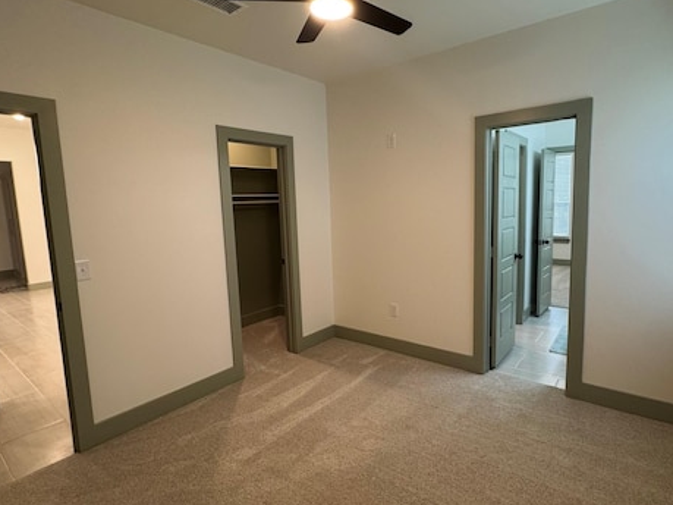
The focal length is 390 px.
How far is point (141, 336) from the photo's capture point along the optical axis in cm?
285

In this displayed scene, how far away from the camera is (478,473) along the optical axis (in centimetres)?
215

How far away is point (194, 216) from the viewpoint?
3081mm

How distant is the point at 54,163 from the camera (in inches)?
93.4

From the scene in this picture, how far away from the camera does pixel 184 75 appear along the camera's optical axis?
295cm

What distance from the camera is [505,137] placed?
3.32 meters

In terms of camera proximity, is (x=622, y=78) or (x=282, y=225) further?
(x=282, y=225)

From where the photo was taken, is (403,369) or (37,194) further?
(37,194)

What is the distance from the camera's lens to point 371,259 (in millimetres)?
3964

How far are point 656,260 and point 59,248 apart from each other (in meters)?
3.71

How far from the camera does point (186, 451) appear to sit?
2504mm

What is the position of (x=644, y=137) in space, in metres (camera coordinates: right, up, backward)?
(1.97, 0.74, -2.37)

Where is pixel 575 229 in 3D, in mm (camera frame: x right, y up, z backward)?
(1721, 164, -2696)

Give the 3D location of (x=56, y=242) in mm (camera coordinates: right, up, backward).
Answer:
(-1641, 58, -2406)

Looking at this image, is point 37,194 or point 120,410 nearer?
point 120,410

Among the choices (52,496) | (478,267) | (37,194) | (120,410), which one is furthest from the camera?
(37,194)

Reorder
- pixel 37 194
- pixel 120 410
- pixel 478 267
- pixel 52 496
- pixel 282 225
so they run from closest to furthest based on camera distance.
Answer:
1. pixel 52 496
2. pixel 120 410
3. pixel 478 267
4. pixel 282 225
5. pixel 37 194

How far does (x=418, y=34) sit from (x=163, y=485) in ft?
11.0

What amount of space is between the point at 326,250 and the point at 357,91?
1636mm

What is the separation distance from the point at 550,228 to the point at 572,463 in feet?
11.6

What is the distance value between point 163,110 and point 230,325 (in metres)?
1.74

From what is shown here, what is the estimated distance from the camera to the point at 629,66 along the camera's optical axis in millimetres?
2380

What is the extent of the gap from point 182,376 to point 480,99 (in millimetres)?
3190
